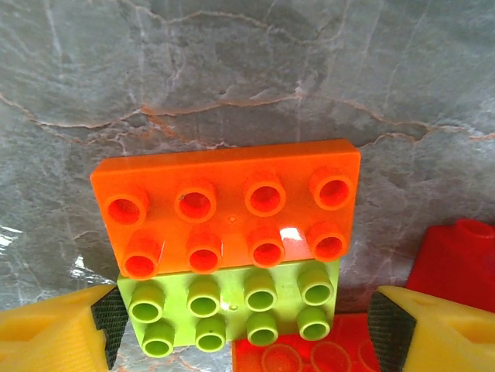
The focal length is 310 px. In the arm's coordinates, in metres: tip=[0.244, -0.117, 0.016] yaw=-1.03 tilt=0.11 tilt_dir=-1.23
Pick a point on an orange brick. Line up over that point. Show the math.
Orange brick: pixel (233, 213)
Where the gripper would land: (247, 299)
Error right in the picture ~ -0.003 m
Error up in the picture ~ 0.033 m
Picture right, in the arm's axes = (cos(yaw), sin(yaw)) = (cos(-1.03), sin(-1.03)) = (0.515, -0.857)
Picture up, in the arm's axes = (-sin(yaw), cos(yaw)) = (0.857, 0.515)
Move = error right * picture right + error up * picture up = -0.003 * (0.515, -0.857) + 0.033 * (0.857, 0.515) = (0.027, 0.020) m
Target = tip + move = (0.244, -0.117) + (0.027, 0.020) = (0.271, -0.097) m
Length of the move = sqrt(0.027**2 + 0.020**2) = 0.034 m
Lined up already (within 0.02 m)? 0.034 >= 0.02, so no
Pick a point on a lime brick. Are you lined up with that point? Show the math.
Lime brick: pixel (233, 311)
Where the gripper would land: (247, 299)
Error right in the picture ~ -0.005 m
Error up in the picture ~ -0.003 m
Picture right, in the arm's axes = (cos(yaw), sin(yaw)) = (cos(-1.03), sin(-1.03)) = (0.515, -0.857)
Picture up, in the arm's axes = (-sin(yaw), cos(yaw)) = (0.857, 0.515)
Move = error right * picture right + error up * picture up = -0.005 * (0.515, -0.857) + (-0.003) * (0.857, 0.515) = (-0.005, 0.003) m
Target = tip + move = (0.244, -0.117) + (-0.005, 0.003) = (0.239, -0.114) m
Length of the move = sqrt((-0.005)**2 + 0.003**2) = 0.006 m
Lined up (within 0.02 m)? 0.006 < 0.02, so yes
